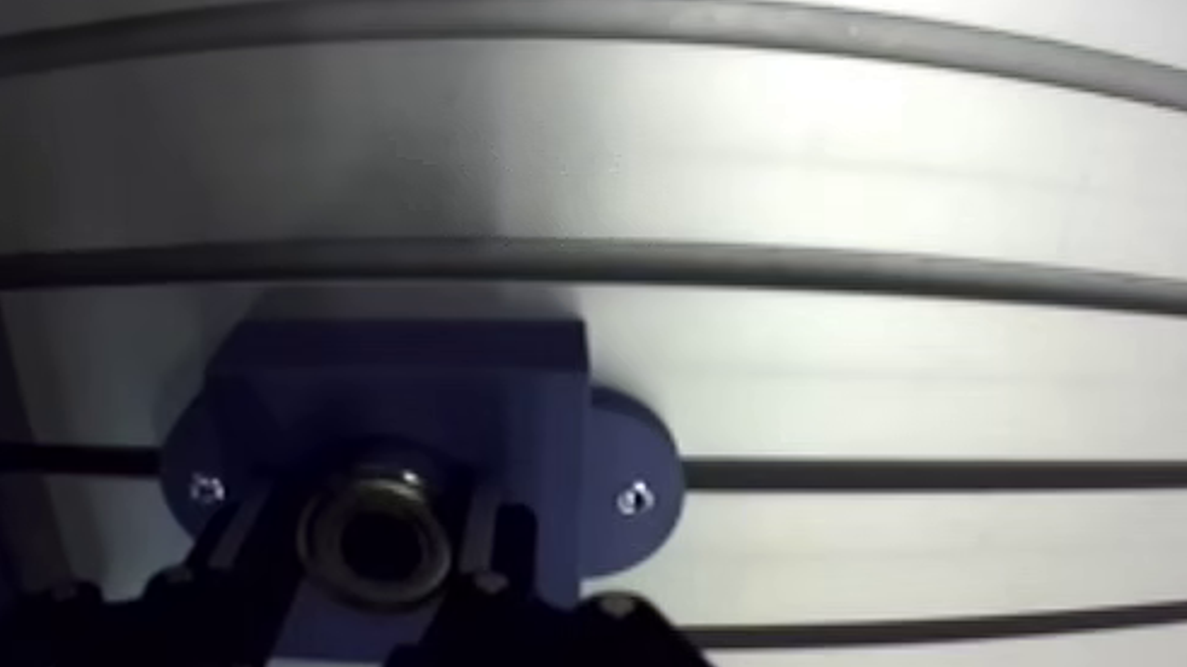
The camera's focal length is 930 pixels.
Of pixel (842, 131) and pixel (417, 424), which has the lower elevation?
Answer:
pixel (842, 131)
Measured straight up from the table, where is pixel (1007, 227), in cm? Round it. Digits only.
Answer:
0
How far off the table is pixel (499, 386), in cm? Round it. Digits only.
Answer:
2
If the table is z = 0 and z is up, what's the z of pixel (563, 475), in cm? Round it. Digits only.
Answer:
2
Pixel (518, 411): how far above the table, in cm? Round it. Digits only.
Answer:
2
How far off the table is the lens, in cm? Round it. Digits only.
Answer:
18
